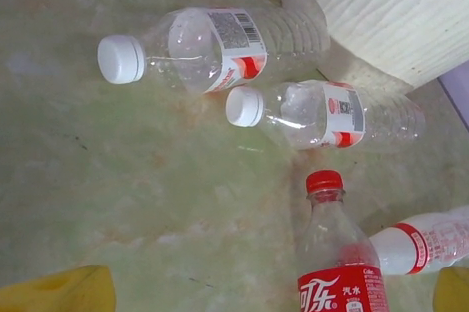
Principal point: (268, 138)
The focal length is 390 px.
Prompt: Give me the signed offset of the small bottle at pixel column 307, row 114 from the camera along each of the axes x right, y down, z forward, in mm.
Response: (32, -20, 330)

